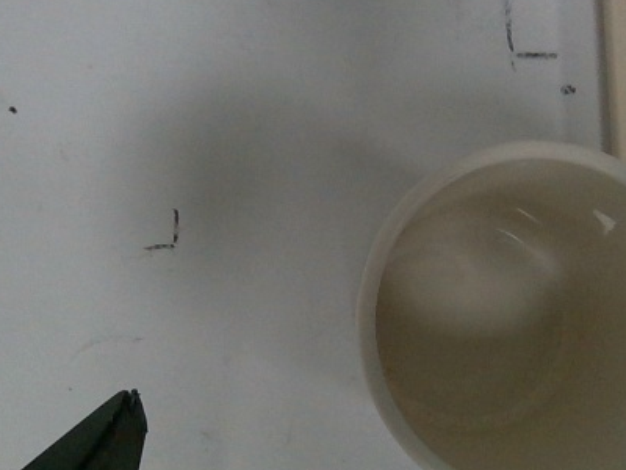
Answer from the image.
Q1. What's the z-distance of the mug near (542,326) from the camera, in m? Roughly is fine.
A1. The mug near (542,326) has a depth from the camera of 0.23 metres.

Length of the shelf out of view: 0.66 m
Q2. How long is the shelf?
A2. 0.66 m

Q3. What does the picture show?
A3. It shows a top-down view of a pale, round cup or bowl on a white surface with small black marks.

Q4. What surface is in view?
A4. A white, flat surface

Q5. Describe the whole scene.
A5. A round, cream-coloured cup or bowl sits on a white surface, seen from above and cut off by the right edge. The surface has a few dark corner marks and dots drawn on it. A dark, pointed object, likely a gripper finger, pokes in at the bottom left.

